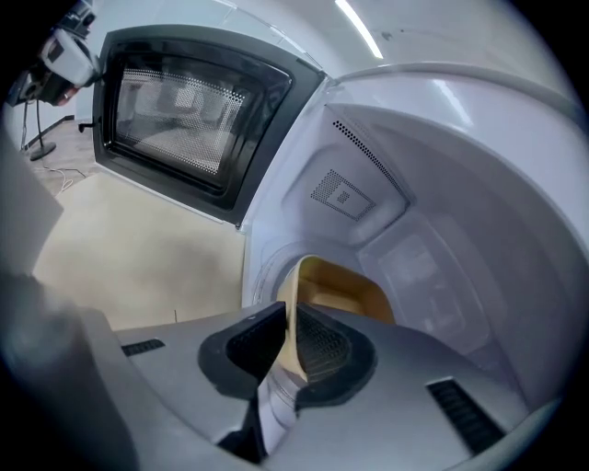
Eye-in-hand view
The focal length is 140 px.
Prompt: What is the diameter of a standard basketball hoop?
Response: A standard basketball hoop is 18 inches (about 46 cm) in diameter.

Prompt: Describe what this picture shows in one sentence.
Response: A gripper is holding the edge of a yellowish container inside a white microwave with its dark-framed door standing open.

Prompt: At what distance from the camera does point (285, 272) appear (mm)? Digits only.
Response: 192

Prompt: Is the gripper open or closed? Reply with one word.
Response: Closed

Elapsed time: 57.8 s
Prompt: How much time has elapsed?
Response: 57.8 seconds

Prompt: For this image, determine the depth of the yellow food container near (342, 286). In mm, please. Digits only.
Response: 172

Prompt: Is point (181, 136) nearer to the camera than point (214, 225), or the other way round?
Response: point (181, 136)

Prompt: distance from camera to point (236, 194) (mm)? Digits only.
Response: 192

